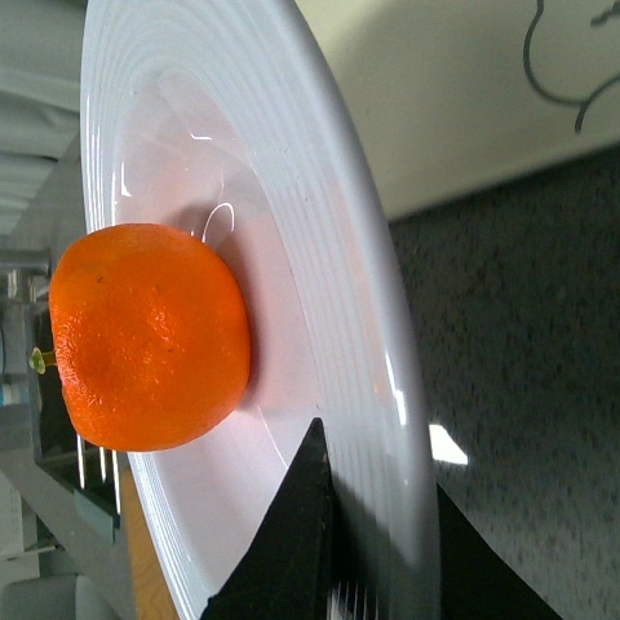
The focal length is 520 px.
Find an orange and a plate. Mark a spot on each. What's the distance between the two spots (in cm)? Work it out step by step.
Orange: at (150, 326), depth ≈ 14.2 cm
Plate: at (287, 222), depth ≈ 7.8 cm
Difference in the image plane ≈ 4.2 cm
Depth difference = 14.2 - 7.8 = 6.4 cm
Straight-line distance = sqrt(difference in the image plane^2 + depth difference^2) = sqrt(4.2^2 + 6.4^2) = 7.7 cm
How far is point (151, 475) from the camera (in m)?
0.225
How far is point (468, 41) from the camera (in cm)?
20.4
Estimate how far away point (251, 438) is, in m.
0.178
